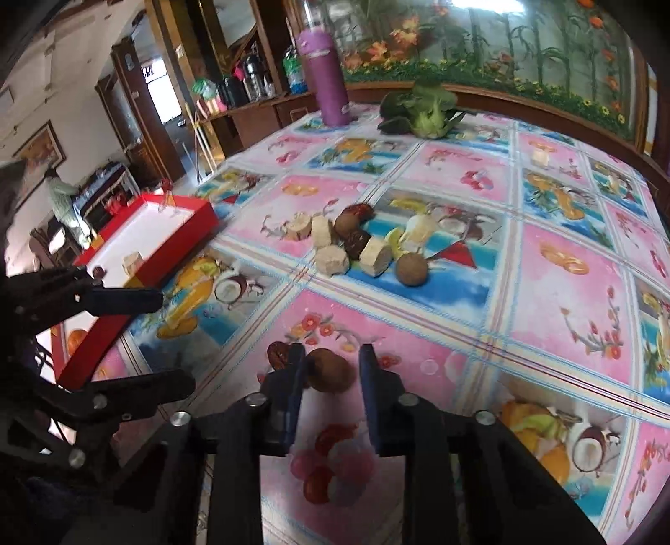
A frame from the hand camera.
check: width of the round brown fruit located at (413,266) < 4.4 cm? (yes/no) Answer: Yes.
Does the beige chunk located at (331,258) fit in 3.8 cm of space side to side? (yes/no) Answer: Yes.
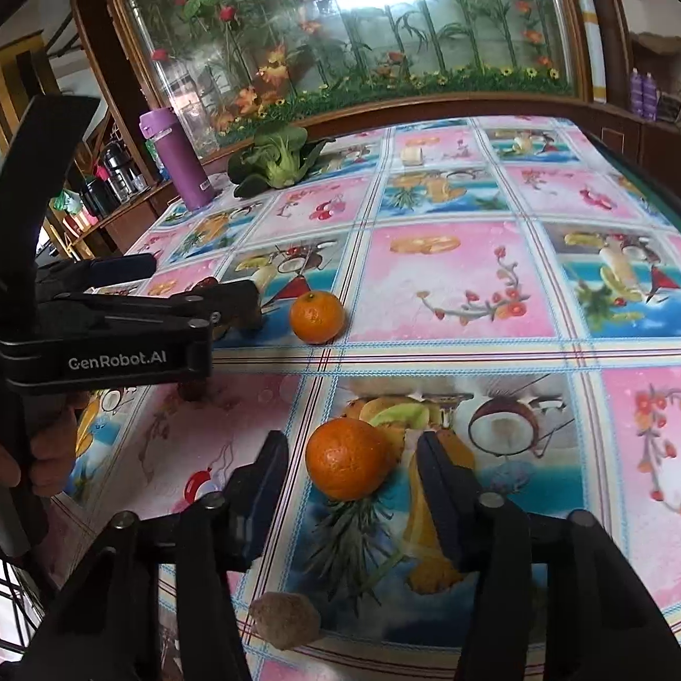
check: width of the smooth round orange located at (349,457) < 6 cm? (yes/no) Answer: Yes.
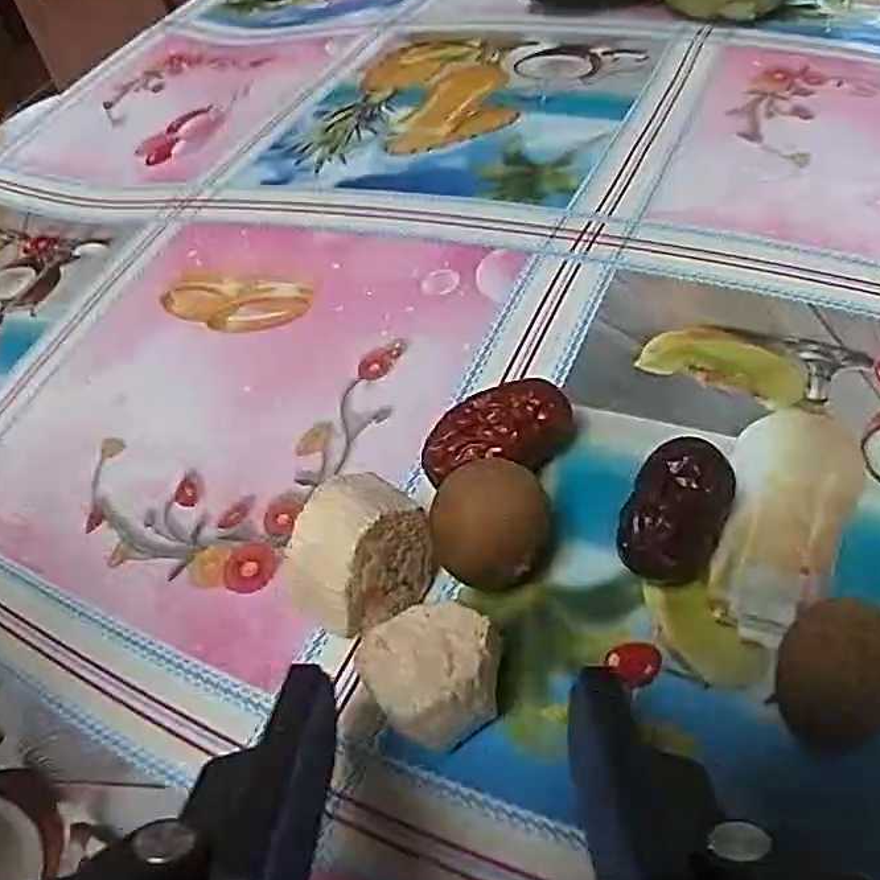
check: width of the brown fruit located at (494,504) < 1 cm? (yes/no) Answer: No.
